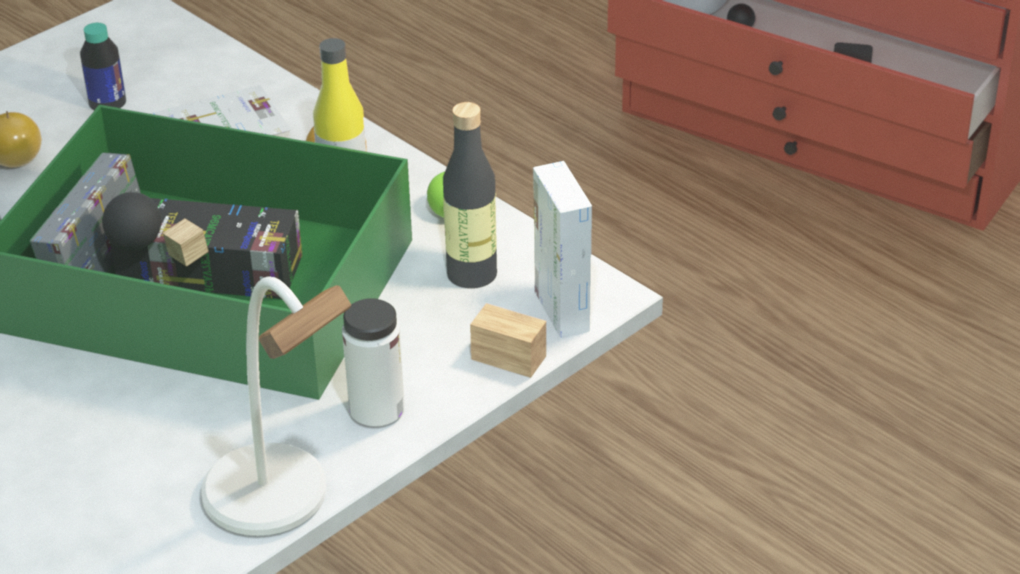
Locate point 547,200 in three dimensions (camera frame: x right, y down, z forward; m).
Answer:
(0.041, -0.095, 2.206)

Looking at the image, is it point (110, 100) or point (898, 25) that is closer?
point (110, 100)

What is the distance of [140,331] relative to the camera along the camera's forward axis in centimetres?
222.6

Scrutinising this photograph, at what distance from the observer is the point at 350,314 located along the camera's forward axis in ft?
6.897

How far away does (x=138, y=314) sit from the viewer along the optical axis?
7.248ft

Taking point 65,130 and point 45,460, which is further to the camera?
point 65,130

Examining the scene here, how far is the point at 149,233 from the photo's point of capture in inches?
89.39

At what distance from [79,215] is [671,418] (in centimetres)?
148.0

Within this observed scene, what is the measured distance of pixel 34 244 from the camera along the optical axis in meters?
2.269

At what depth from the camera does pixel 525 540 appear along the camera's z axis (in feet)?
10.813

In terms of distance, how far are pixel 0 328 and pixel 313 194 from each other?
40.1 centimetres

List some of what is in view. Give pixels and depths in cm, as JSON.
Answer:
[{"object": "ball", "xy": [131, 221], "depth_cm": 225.6}, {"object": "jar", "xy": [373, 362], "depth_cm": 210.4}]

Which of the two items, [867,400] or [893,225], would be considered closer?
[867,400]

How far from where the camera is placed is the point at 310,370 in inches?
85.81

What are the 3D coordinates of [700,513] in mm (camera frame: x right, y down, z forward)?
(316, 377, 3337)

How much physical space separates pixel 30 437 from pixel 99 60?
630 mm

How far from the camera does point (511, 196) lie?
4.037m

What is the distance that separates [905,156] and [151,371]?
198.5cm
